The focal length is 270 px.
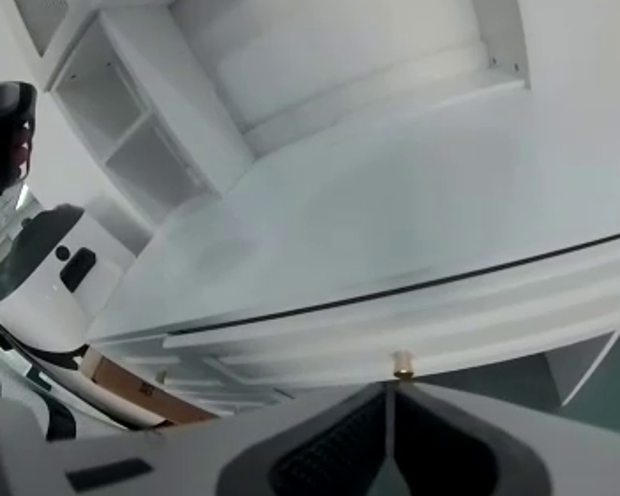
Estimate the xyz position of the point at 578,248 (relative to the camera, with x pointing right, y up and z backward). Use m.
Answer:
(0.195, 0.002, -0.133)

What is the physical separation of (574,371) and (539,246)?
0.582 metres

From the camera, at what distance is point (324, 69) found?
2.011 feet

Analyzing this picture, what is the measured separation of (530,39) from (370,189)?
0.384 meters

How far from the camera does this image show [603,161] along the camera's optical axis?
15.2cm

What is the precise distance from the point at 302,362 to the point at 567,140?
0.399m

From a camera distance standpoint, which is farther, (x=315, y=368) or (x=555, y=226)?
(x=315, y=368)

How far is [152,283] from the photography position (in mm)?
508

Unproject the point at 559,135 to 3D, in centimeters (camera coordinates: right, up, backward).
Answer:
(28.1, 14.1, -21.1)

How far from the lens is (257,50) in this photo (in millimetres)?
618

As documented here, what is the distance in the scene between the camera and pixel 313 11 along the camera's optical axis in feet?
1.724

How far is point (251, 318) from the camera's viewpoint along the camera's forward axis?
284 mm

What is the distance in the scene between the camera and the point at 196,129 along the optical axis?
619 millimetres

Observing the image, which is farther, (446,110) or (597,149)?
(446,110)

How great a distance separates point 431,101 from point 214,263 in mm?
472

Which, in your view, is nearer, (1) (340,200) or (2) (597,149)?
(2) (597,149)

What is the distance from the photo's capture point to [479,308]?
0.582 feet
